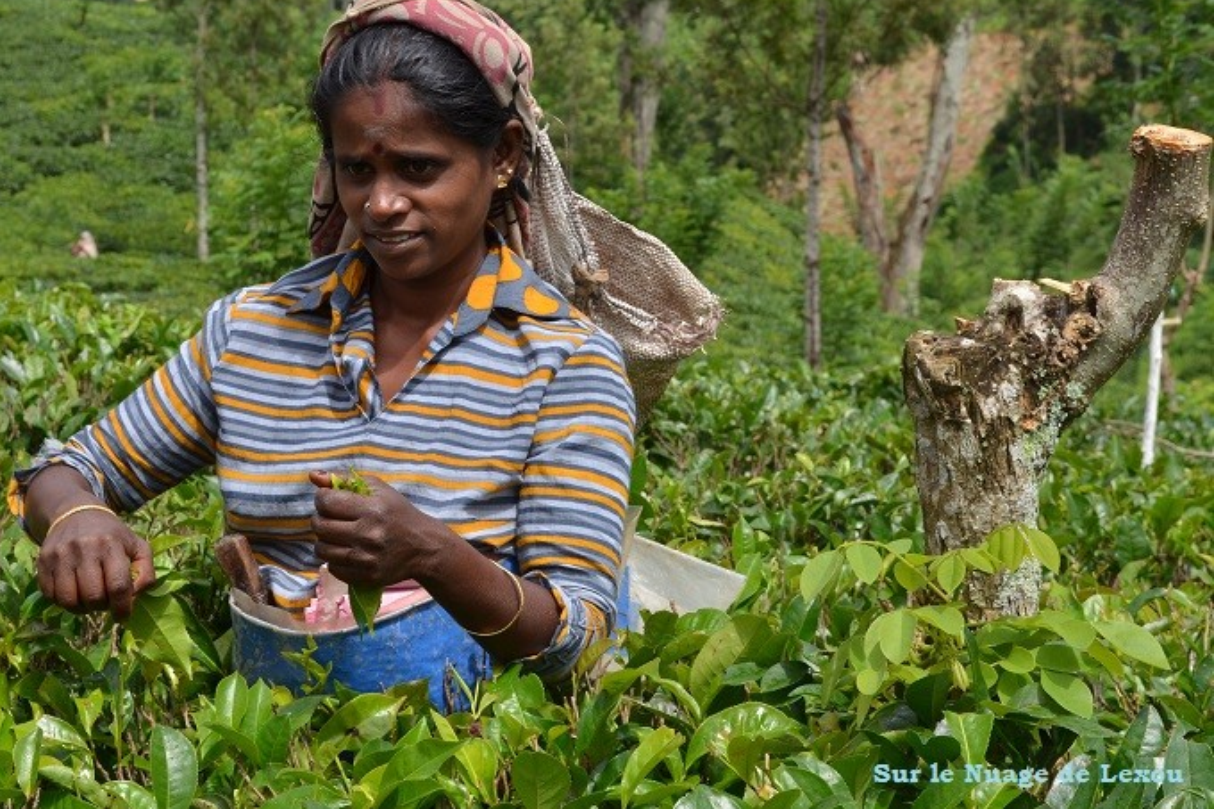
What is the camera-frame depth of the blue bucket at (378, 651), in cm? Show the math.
Edges: (231, 649), (490, 659)
Actual size across the view: about 30.9 cm
Size in the image = sqrt((490 - 231)^2 + (659 - 649)^2) = 259 px
Focal length: about 1560 px
Depth = focal length * actual size / size in the image = 1560 * 30.9 / 259 = 186.1 cm
